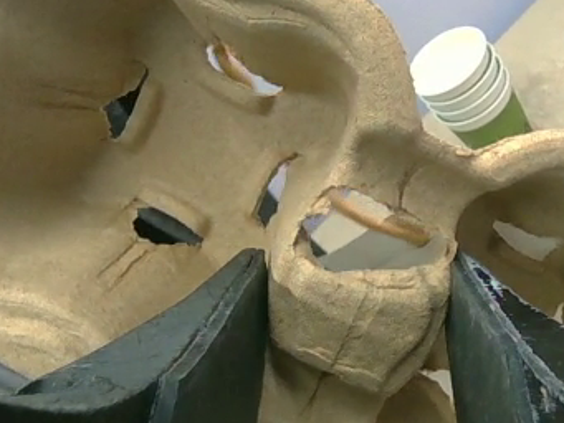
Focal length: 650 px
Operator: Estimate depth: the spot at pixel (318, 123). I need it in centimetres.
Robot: About 14.1 cm.
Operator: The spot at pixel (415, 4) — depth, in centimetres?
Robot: About 82.4 cm.
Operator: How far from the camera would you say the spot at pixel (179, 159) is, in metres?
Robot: About 0.166 m.
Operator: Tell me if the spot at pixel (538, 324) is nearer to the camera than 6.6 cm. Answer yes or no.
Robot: No.
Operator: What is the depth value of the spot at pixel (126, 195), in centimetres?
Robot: About 17.0 cm.
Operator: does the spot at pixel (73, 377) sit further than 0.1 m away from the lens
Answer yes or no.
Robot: No.
